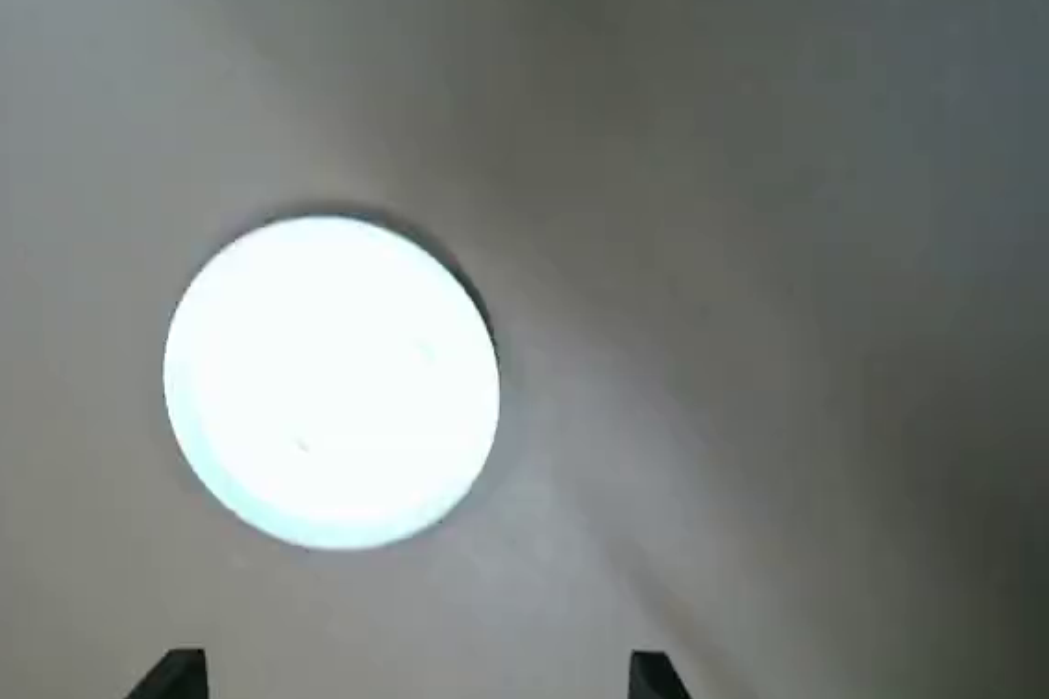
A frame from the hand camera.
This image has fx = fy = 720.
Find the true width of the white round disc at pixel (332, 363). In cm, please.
18 cm.
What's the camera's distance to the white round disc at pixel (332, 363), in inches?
16 in.
